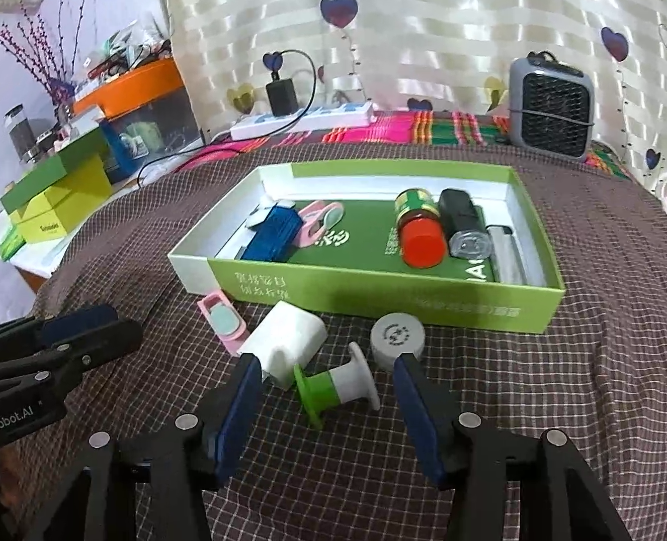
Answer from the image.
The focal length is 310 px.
How far from the camera would you say the blue gadget located at [276, 237] is? (in centimetres) ~20.4 centimetres
Who's farther from the camera here, the silver stick located at [508, 255] or the white plug charger located at [284, 343]? the silver stick
What is the distance between the silver stick located at [508, 255] and the red cap located at [420, 232], measured point to point? (in centimetres) ~6.7 centimetres
From where this photo was taken, how far away is the red cap located at [420, 232]? (in centimetres) ~17.9 centimetres
Please report the distance between the lens and the surface at [393, 133]. (in centimetres) ~40.8 centimetres
Tell me how far into the scene the round gray cap located at [398, 340] sits, measured from the camera. (in centimetres) ~14.3 centimetres
Roughly how far is the pink clip located at [222, 320] from the green box located at [377, 298] in the actual scene? (in centimetres) ~8.7 centimetres
Need depth of the green box located at [377, 298] from the camera. (in centimetres) ~16.0 centimetres
